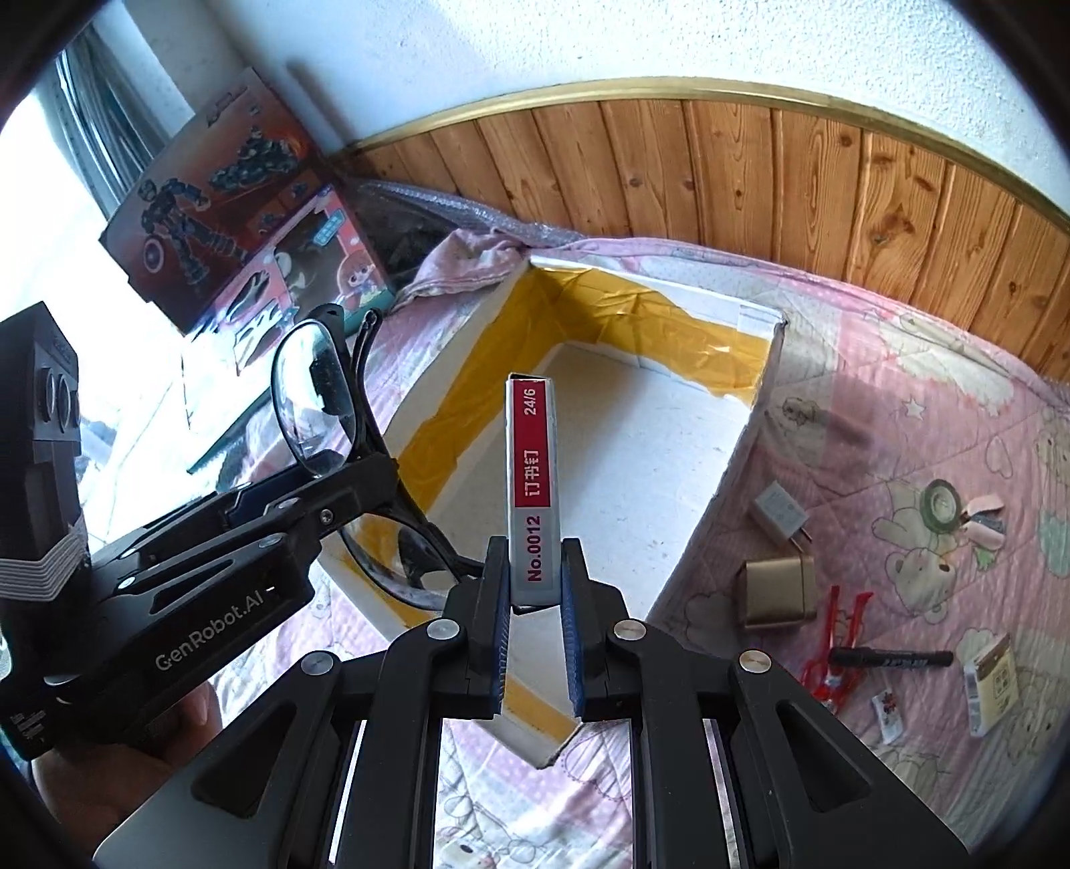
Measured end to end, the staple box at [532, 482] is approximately seven centimetres.
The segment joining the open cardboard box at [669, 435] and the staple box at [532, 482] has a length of twenty-six centimetres.
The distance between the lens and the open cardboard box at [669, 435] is thirty-five centimetres.
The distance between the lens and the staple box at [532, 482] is twelve centimetres.
